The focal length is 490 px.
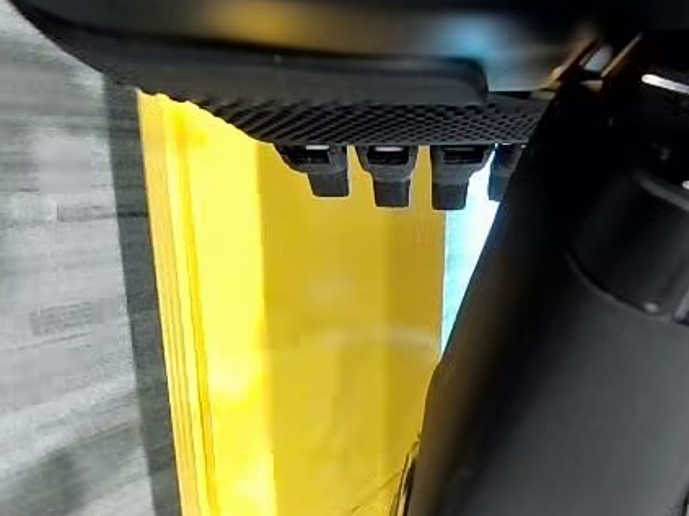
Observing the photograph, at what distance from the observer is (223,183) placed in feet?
1.728

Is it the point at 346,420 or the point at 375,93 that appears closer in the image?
the point at 375,93

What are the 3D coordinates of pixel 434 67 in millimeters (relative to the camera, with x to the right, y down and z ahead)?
(11, -23, 59)

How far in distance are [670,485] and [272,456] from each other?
24.56 inches

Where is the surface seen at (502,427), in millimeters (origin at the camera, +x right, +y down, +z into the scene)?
(21, 23, 65)

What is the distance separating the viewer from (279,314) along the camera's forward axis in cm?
60.6

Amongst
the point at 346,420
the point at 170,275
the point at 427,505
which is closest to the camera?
the point at 427,505

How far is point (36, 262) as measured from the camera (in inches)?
24.66

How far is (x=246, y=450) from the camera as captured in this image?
23.99 inches

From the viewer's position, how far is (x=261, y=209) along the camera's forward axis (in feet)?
1.839

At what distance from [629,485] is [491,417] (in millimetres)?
20

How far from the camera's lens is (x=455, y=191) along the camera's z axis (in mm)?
154

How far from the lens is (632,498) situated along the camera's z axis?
6.3 cm

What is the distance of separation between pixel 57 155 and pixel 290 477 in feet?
1.546

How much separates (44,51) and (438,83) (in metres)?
0.655

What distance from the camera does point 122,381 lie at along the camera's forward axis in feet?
2.348

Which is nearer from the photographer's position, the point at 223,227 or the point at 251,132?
the point at 251,132

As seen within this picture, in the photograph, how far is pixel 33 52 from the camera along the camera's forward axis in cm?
58.4

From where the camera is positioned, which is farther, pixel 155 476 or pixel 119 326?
pixel 155 476

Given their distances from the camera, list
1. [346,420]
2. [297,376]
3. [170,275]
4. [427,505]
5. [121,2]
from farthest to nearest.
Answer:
[346,420], [297,376], [170,275], [427,505], [121,2]

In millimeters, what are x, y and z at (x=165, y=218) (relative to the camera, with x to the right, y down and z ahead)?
(-170, -38, 517)

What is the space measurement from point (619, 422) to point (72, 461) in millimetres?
768

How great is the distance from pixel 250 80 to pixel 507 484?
0.215 feet
